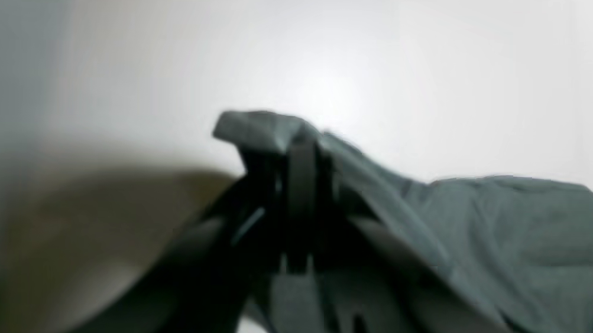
Is it the case that the spot at [67, 207] lies farther from the camera than the cloth near [499, 229]? (yes/no) no
camera to the spot at [235, 175] distance pls
(Unit: centimetres) No need to be exact. Just the number. 17
How far back from the lens is the spot at [10, 81]? (Unit: centimetres) No need to be exact. Just the number. 13
please estimate depth for the spot at [475, 4]
(Unit: centimetres) No need to be exact. Just the number. 26
Need to know the nearer one: the spot at [585, 123] or the spot at [528, 139]. spot at [528, 139]
